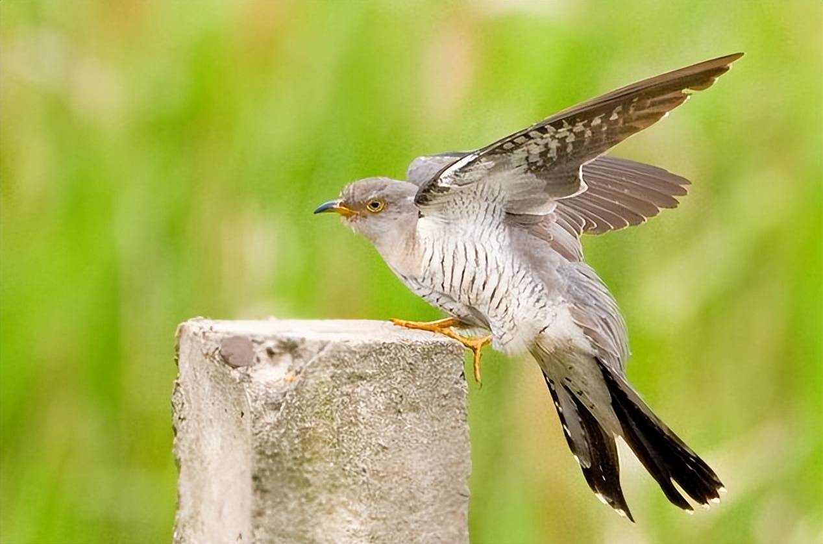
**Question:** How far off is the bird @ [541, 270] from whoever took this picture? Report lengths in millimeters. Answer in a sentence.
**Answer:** The depth of the bird @ [541, 270] is 1026 mm.

